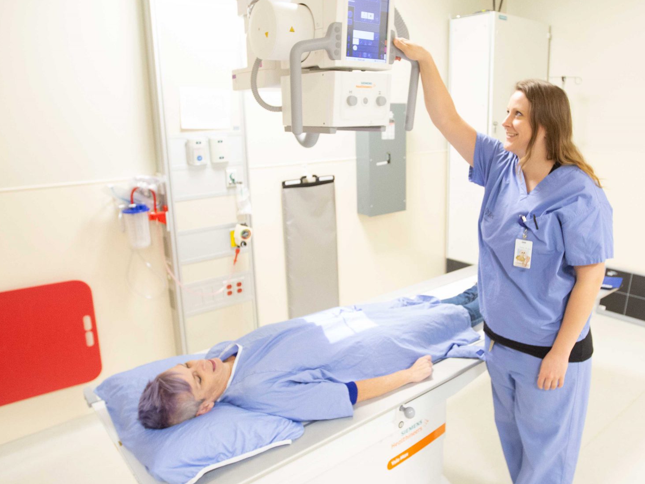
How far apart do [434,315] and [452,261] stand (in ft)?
6.99

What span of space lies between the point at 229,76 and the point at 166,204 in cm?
71

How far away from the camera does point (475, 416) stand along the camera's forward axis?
254 centimetres

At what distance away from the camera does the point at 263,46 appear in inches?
50.4

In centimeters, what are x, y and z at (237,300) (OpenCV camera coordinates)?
(-43, 31, 289)

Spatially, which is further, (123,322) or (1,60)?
(123,322)

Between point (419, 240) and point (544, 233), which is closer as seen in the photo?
point (544, 233)

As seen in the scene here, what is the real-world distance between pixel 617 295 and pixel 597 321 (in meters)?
0.25

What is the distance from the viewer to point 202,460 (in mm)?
1278

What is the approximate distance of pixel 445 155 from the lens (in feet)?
12.7

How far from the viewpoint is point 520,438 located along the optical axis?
5.56 ft

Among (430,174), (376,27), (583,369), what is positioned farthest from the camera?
(430,174)

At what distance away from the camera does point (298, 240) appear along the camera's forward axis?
310 cm

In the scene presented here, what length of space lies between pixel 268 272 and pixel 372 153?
965 millimetres

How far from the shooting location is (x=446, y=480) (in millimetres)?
1985

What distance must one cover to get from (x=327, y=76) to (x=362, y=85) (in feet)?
0.30

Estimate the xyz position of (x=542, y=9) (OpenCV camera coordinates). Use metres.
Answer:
(1.70, -1.80, 3.76)

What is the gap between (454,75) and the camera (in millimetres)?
3630

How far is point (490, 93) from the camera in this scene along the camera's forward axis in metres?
3.42

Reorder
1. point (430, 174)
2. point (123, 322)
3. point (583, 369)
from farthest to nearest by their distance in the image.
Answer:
point (430, 174) → point (123, 322) → point (583, 369)

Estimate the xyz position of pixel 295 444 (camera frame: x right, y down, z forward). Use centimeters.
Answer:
(-6, 51, 138)

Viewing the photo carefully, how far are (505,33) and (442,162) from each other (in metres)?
1.01

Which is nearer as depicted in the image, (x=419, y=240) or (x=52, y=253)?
(x=52, y=253)
